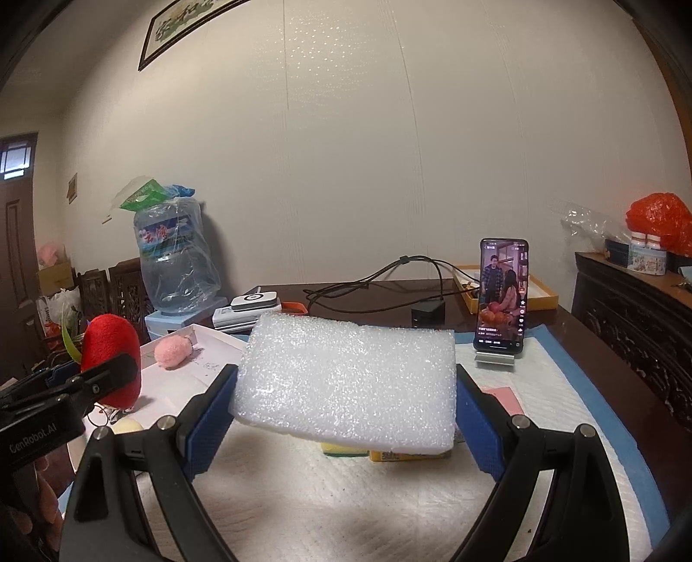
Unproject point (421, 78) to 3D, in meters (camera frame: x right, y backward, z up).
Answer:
(0.235, -0.585, 0.643)

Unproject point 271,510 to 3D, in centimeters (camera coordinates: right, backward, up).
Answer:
(-5.7, -15.4, -17.5)

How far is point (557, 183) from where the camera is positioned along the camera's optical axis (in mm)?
572

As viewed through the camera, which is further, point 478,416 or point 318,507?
point 318,507

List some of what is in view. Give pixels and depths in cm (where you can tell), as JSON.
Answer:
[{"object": "dark cabinet", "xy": [639, 316]}, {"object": "stand", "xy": [495, 358], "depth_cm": 30.2}, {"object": "white foam block", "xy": [346, 381], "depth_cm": 10.0}, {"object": "black charger", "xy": [425, 314], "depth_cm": 43.2}, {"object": "shallow yellow box", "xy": [540, 296], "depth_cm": 45.8}]

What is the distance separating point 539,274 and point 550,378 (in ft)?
1.883

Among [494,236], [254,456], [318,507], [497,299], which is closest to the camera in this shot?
[318,507]

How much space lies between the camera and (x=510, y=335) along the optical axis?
0.311m

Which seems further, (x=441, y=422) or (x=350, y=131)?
(x=350, y=131)

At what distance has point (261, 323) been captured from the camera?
0.119 metres

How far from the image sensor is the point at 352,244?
801mm

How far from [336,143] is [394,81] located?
28.0cm

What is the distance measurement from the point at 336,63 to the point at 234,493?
102.2 centimetres

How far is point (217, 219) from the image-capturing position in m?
0.891

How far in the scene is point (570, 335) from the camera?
1.070 ft

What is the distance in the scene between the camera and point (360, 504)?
0.525ft

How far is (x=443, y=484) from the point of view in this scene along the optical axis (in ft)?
0.542

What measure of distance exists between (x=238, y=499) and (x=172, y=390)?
0.739 feet
